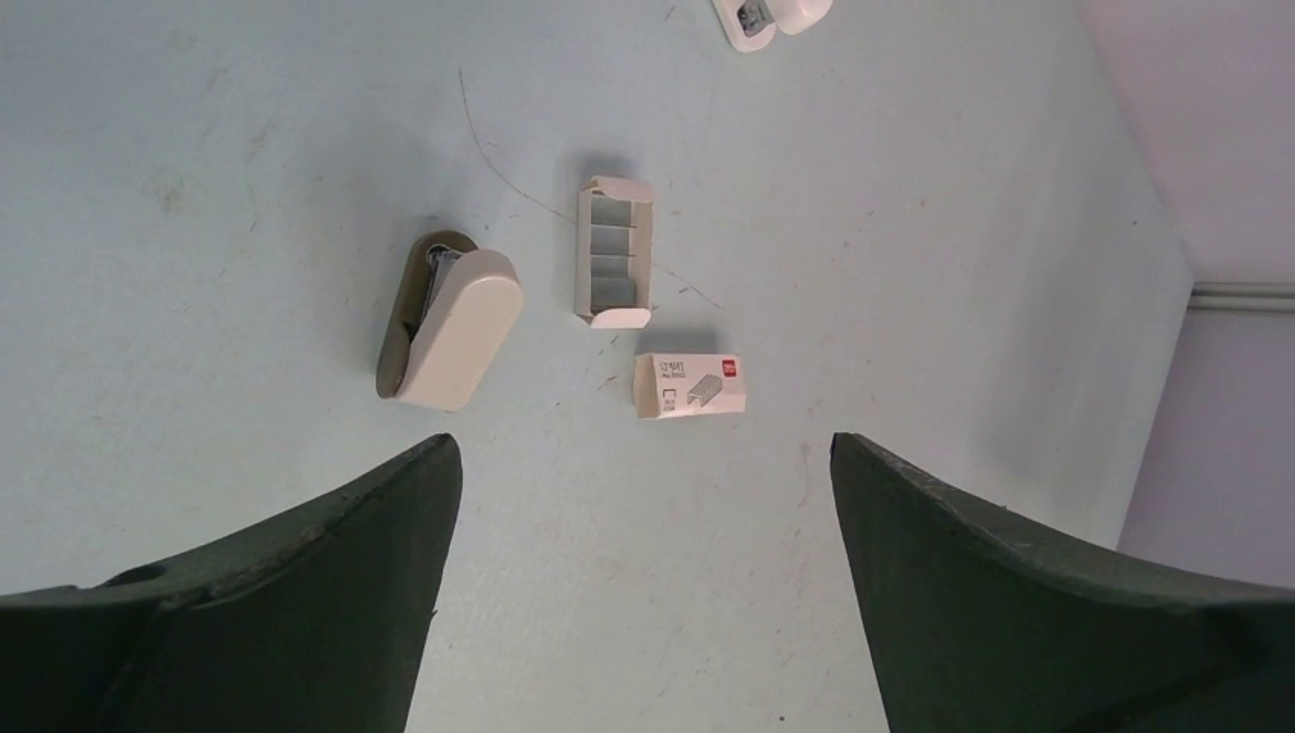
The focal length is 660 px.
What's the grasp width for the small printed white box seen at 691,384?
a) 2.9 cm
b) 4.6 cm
a)
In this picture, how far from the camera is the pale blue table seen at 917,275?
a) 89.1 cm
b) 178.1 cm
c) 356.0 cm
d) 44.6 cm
d)
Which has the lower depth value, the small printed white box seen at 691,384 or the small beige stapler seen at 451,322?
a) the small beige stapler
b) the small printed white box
a)
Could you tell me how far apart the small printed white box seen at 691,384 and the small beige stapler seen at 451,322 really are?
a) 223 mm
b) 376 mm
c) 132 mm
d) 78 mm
c)
